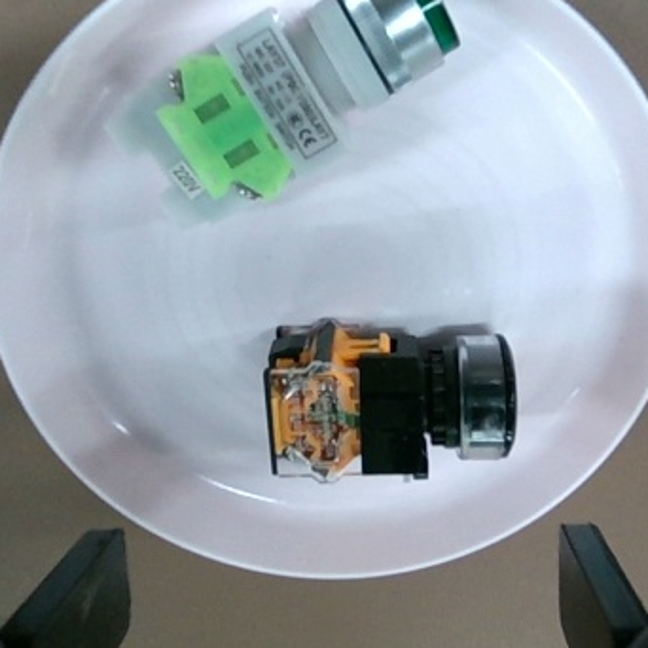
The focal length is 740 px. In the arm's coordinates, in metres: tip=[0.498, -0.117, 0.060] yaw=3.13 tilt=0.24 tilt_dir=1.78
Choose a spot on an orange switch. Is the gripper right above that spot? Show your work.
Orange switch: pixel (370, 400)
Spot straight below the gripper: (342, 448)
Offset right in the picture ≈ 0.008 m
Offset up in the picture ≈ 0.014 m
Picture right, in the arm's axes = (cos(yaw), sin(yaw)) = (cos(3.13), sin(3.13)) = (-1.000, 0.012)
Picture up, in the arm's axes = (-sin(yaw), cos(yaw)) = (-0.012, -1.000)
Move = offset right * picture right + offset up * picture up = 0.008 * (-1.000, 0.012) + 0.014 * (-0.012, -1.000) = (-0.008, -0.014) m
Target = tip + move = (0.498, -0.117) + (-0.008, -0.014) = (0.490, -0.131) m
Distance to move = sqrt((-0.008)^2 + (-0.014)^2) = 0.016 m
Lined up (within 0.02 m)? 0.016 < 0.02, so yes
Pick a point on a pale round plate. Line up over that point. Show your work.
Pale round plate: pixel (614, 156)
Spot straight below the gripper: (342, 448)
Offset right in the picture ≈ 0.075 m
Offset up in the picture ≈ 0.074 m
Picture right, in the arm's axes = (cos(yaw), sin(yaw)) = (cos(3.13), sin(3.13)) = (-1.000, 0.012)
Picture up, in the arm's axes = (-sin(yaw), cos(yaw)) = (-0.012, -1.000)
Move = offset right * picture right + offset up * picture up = 0.075 * (-1.000, 0.012) + 0.074 * (-0.012, -1.000) = (-0.076, -0.073) m
Target = tip + move = (0.498, -0.117) + (-0.076, -0.073) = (0.422, -0.190) m
Distance to move = sqrt((-0.076)^2 + (-0.073)^2) = 0.105 m
Already lined up (within 0.02 m)? 0.105 >= 0.02, so no
